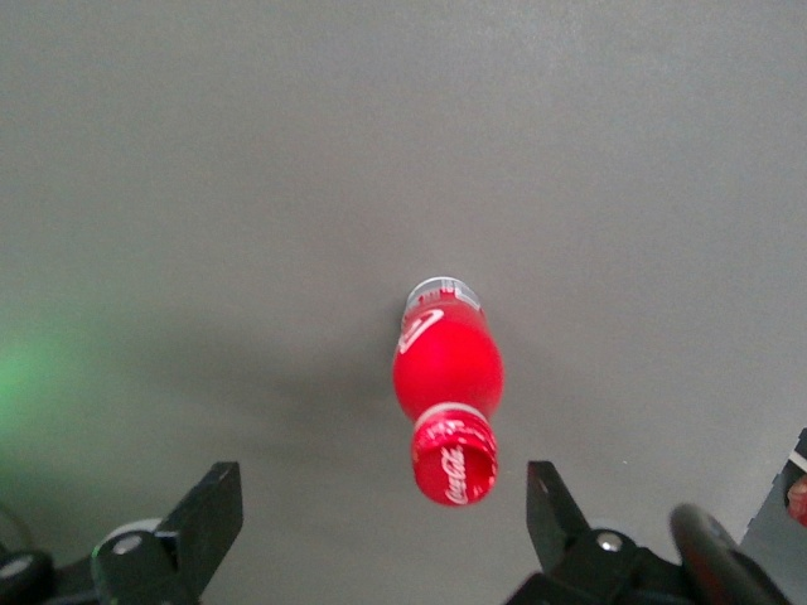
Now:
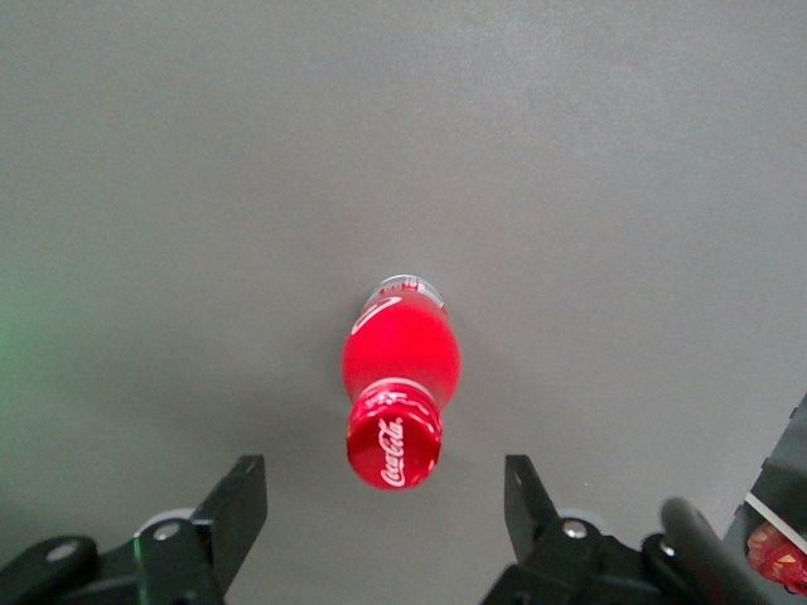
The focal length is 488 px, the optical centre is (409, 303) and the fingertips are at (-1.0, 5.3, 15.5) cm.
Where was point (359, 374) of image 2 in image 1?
[415, 399]
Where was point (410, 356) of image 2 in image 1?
[460, 377]
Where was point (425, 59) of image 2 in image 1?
[446, 65]
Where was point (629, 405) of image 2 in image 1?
[664, 387]
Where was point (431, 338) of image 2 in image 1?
[477, 355]
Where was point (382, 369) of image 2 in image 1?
[436, 394]
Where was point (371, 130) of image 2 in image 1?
[394, 136]
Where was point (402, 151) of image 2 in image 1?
[428, 155]
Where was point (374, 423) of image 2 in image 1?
[437, 451]
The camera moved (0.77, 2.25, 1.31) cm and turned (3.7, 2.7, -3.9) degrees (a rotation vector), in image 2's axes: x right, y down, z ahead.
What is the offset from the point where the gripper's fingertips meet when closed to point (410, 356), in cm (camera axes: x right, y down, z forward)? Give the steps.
In image 1: (460, 377)
Lens distortion: small
With the camera's turn undone = (460, 377) rotated by (-3.7, -2.7, 3.9) degrees = (431, 412)
Shift in y = 412 − 356 = 56 px
Pixels from centre = 412 − 303 = 109 px
Depth = (focal length × move down − pixels from centre × move ahead) ÷ shift = (488 × 2.25 − 109 × 1.31) ÷ 56 = (1098 − 142.79) ÷ 56 = 955.21 ÷ 56 = 17.1 cm
Right of the camera = (x − centre x) × depth ÷ focal length = (410 − 409) × 17.1 ÷ 488 = 0.0 cm
Down from the camera = (y − centre y) × depth ÷ focal length = (356 − 303) × 17.1 ÷ 488 = 1.9 cm
From the fingertips = (right, down, depth) − fingertips = (0.0, 1.9, 17.1) − (-1.0, 5.3, 15.5) = (1.0, -3.4, 1.6) cm
Between the fingers? no
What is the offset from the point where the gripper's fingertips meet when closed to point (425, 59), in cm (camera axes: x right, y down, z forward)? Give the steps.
In image 1: (446, 65)
Lens distortion: small
With the camera's turn undone = (446, 65) rotated by (-3.7, -2.7, 3.9) degrees = (437, 106)
Shift in y = 106 − 59 = 47 px
Pixels from centre = 106 − 303 = -197 px
Depth = (focal length × move down − pixels from centre × move ahead) ÷ shift = (488 × 2.25 − (-197) × 1.31) ÷ 47 = (1098 − (-258.07)) ÷ 47 = 1356.07 ÷ 47 = 28.9 cm
Right of the camera ≈ 1.0 cm
Down from the camera ≈ -14.6 cm
From the fingertips = (right, down, depth) − fingertips = (1.0, -14.6, 28.9) − (-1.0, 5.3, 15.5) = (2.0, -19.9, 13.4) cm
Between the fingers? no
